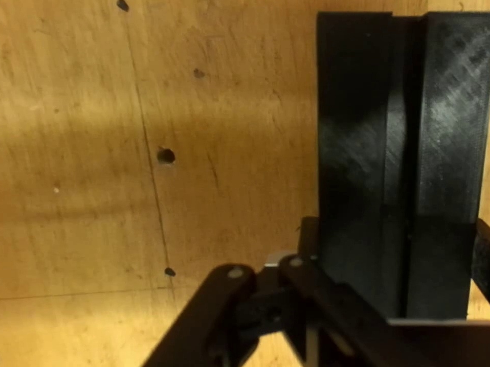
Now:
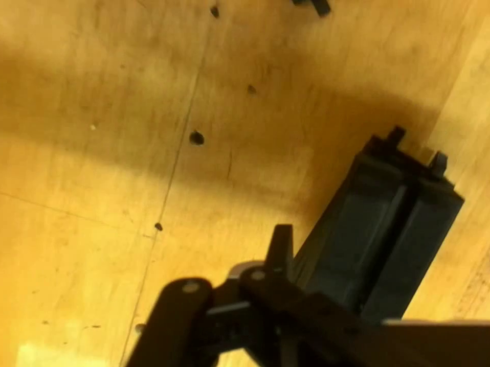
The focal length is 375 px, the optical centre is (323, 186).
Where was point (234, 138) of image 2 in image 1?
[205, 138]
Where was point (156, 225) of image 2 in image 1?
[166, 271]
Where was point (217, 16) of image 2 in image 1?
[127, 9]
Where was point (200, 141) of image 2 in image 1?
[171, 157]
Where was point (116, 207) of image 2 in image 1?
[117, 268]
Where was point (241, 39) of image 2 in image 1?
[163, 22]
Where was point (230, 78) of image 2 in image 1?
[171, 72]
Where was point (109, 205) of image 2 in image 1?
[110, 269]
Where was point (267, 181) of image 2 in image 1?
[263, 172]
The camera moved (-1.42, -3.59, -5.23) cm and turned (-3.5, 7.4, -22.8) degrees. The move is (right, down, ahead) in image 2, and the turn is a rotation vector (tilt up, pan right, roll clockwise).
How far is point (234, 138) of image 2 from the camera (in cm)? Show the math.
Match in image 1: (205, 138)
Lens distortion: small
Without the rotation = (205, 138) rotated by (3.5, -7.4, 22.8) degrees = (183, 58)
Shift in y = 58 - 138 = -80 px
Pixels from centre = 58 - 186 = -128 px
Depth = (focal length * move down - pixels from centre * move ahead) / shift = (375 * (-3.59) - (-128) * (-5.23)) / (-80) = (-1346.25 - 669.44) / (-80) = -2015.69 / (-80) = 25.2 cm
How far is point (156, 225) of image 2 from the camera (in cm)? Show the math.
Match in image 1: (166, 271)
Lens distortion: small
Without the rotation = (166, 271) rotated by (3.5, -7.4, 22.8) degrees = (90, 172)
Shift in x = 90 - 156 = -66 px
Pixels from centre = 90 - 323 = -233 px
Depth = (focal length * move right - pixels from centre * move ahead) / shift = (375 * (-1.42) - (-233) * (-5.23)) / (-66) = (-532.5 - 1218.59) / (-66) = -1751.09 / (-66) = 26.5 cm
